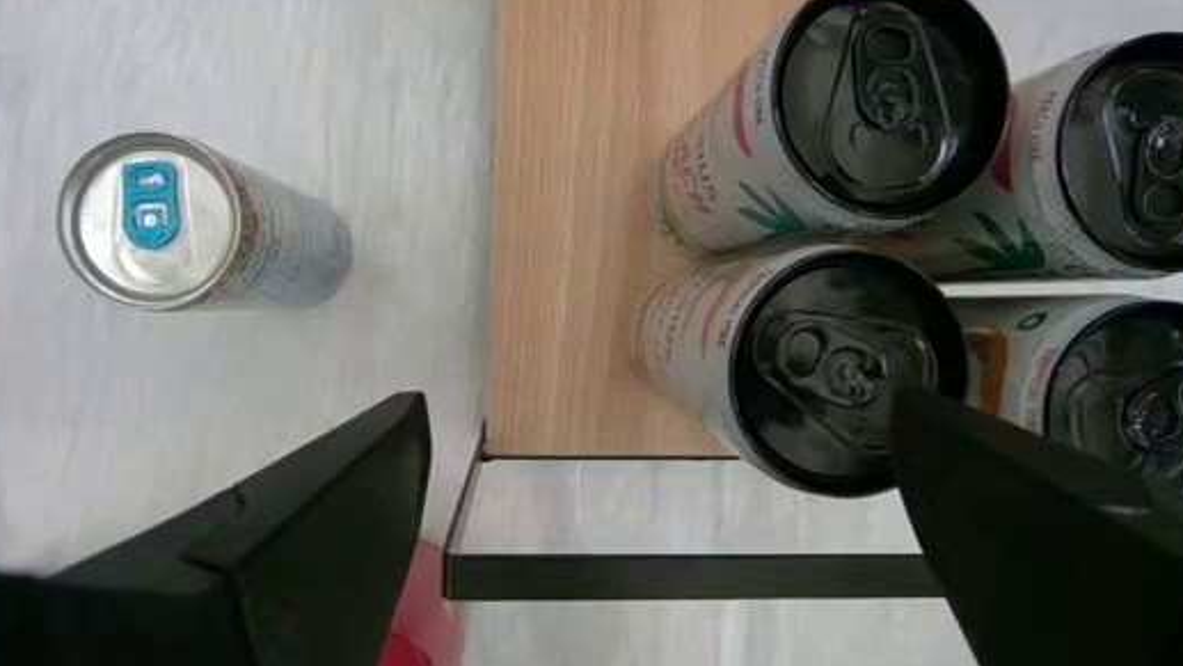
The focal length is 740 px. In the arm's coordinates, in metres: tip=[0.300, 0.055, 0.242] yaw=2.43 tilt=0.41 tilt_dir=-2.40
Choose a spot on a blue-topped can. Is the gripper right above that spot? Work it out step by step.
Blue-topped can: pixel (188, 234)
Going straight down, the gripper lands at: (593, 379)
Gap right in the picture ≈ -0.121 m
Gap up in the picture ≈ 0.046 m
Picture right, in the arm's axes = (cos(yaw), sin(yaw)) = (cos(2.43), sin(2.43)) = (-0.757, 0.653)
Picture up, in the arm's axes = (-sin(yaw), cos(yaw)) = (-0.653, -0.757)
Move = gap right × picture right + gap up × picture up = -0.121 × (-0.757, 0.653) + 0.046 × (-0.653, -0.757) = (0.062, -0.114) m
New position = tip + move = (0.300, 0.055) + (0.062, -0.114) = (0.362, -0.059) m
Length of the move = √(0.062² + (-0.114)²) = 0.130 m
Lined up (within 0.02 m)? 0.130 ≥ 0.02, so no
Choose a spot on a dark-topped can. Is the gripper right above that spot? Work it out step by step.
Dark-topped can: pixel (845, 138)
Going straight down, the gripper lands at: (593, 379)
Gap right in the picture ≈ 0.048 m
Gap up in the picture ≈ 0.059 m
Picture right, in the arm's axes = (cos(yaw), sin(yaw)) = (cos(2.43), sin(2.43)) = (-0.757, 0.653)
Picture up, in the arm's axes = (-sin(yaw), cos(yaw)) = (-0.653, -0.757)
Move = gap right × picture right + gap up × picture up = 0.048 × (-0.757, 0.653) + 0.059 × (-0.653, -0.757) = (-0.075, -0.013) m
New position = tip + move = (0.300, 0.055) + (-0.075, -0.013) = (0.225, 0.042) m
Length of the move = √((-0.075)² + (-0.013)²) = 0.076 m
Lined up (within 0.02 m)? 0.076 ≥ 0.02, so no
